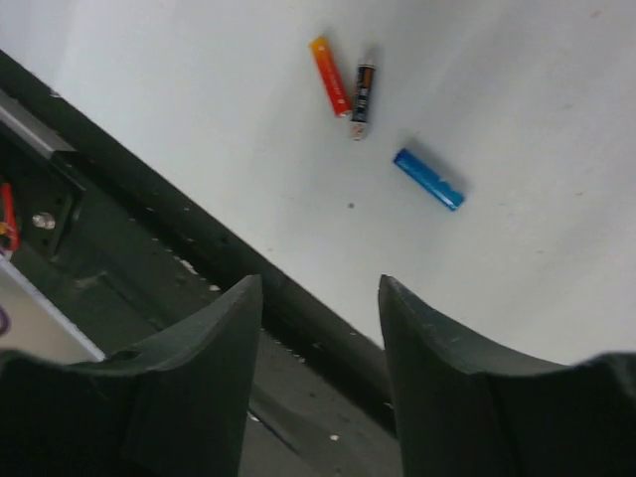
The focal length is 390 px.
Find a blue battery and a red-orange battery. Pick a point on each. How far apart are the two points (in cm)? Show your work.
Blue battery: pixel (420, 173), depth ≈ 20.7 cm
Red-orange battery: pixel (319, 47), depth ≈ 21.1 cm
Difference across the image ≈ 8.8 cm
Depth difference = 21.1 - 20.7 = 0.4 cm
Total distance = √(difference across the image² + depth difference²) = √(8.8² + 0.4²) = 8.8 cm
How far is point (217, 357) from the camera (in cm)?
8.6
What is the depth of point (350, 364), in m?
0.253
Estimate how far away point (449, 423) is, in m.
0.065
